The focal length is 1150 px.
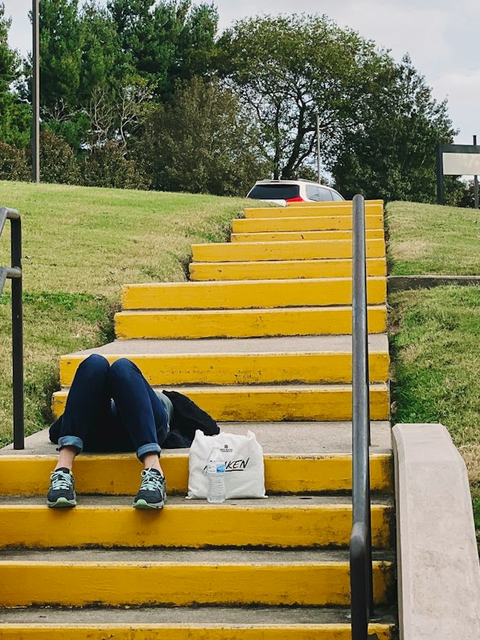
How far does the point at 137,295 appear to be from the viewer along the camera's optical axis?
8.66 m

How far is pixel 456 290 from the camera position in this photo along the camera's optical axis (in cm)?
958

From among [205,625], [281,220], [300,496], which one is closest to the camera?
[205,625]

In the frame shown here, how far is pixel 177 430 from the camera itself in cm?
535

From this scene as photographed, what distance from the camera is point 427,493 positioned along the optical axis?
410cm

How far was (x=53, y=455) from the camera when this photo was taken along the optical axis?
5259 mm

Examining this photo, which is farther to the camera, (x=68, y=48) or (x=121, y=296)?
(x=68, y=48)

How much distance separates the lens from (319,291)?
8.42 metres

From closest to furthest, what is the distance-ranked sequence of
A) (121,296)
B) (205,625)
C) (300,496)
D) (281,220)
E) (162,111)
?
(205,625) < (300,496) < (121,296) < (281,220) < (162,111)

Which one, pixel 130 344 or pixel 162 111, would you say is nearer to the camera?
pixel 130 344

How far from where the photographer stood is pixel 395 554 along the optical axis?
4538mm

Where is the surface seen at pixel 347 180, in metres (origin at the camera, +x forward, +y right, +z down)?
(54.31, 5.04, -6.56)

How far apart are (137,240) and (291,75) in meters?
43.3

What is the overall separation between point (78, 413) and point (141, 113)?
159 ft

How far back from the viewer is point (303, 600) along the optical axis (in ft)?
14.8

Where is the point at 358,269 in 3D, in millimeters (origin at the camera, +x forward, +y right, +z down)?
(4328, 442, -189)

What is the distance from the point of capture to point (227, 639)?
14.0 feet

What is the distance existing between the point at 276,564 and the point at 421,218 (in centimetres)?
1069

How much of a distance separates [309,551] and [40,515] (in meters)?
1.14

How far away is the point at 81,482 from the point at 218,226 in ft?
24.2

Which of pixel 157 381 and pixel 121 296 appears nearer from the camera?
pixel 157 381

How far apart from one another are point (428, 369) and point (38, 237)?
5.92 metres

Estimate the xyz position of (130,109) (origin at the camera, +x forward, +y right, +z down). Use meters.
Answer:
(52.62, -5.02, -9.68)
